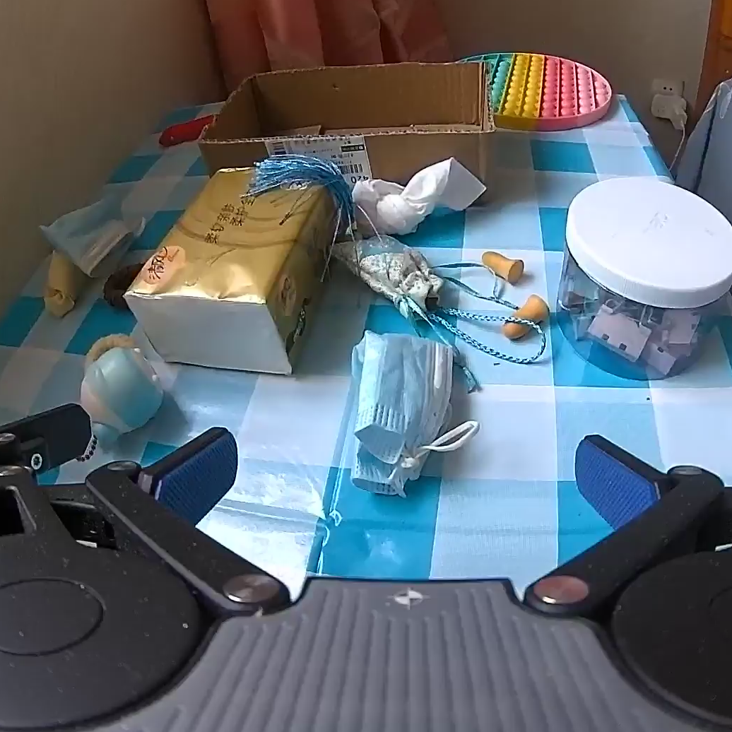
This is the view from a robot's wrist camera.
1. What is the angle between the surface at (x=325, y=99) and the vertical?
7°
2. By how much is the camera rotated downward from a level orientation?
51°
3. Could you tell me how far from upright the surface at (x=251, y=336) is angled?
2°
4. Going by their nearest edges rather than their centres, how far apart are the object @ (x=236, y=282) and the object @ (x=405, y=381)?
3.7 centimetres
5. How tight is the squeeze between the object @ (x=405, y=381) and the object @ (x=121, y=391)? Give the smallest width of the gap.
10.7 centimetres
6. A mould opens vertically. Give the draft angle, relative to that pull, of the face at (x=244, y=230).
89°
